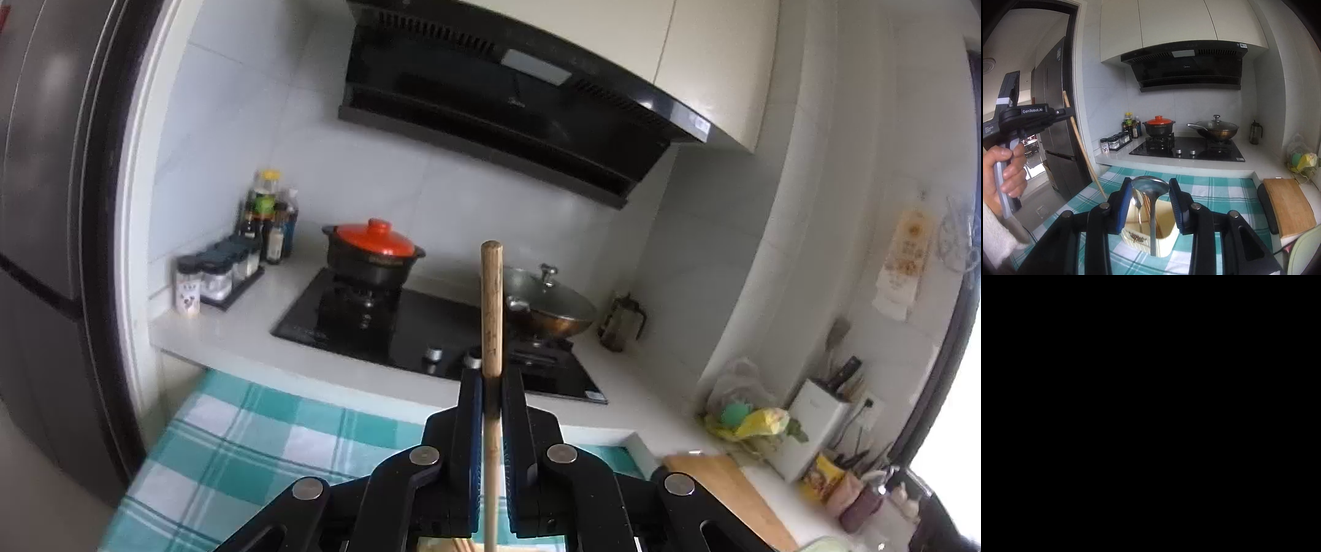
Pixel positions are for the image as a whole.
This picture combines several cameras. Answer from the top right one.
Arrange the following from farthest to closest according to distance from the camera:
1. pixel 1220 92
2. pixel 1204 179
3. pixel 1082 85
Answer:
pixel 1220 92, pixel 1082 85, pixel 1204 179

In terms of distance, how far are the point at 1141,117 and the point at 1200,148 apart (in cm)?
68.6

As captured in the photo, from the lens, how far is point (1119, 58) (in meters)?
0.843

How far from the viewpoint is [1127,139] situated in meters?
1.122

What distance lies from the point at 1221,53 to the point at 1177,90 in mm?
535

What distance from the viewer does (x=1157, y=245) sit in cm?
24.3

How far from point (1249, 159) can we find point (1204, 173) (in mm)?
327

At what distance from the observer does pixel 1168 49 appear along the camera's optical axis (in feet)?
2.154

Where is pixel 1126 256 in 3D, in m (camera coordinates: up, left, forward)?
(-0.329, 0.069, 0.280)

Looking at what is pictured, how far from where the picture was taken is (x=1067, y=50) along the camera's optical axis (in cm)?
60.3

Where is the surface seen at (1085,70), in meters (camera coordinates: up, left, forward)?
(0.539, 0.454, 0.722)

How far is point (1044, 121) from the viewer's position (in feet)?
0.568

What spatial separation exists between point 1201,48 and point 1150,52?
1.083 feet

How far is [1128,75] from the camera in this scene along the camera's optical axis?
1.188m

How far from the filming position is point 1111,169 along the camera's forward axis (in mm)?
802

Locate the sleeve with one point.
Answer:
(997, 228)

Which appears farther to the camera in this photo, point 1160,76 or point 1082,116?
point 1160,76
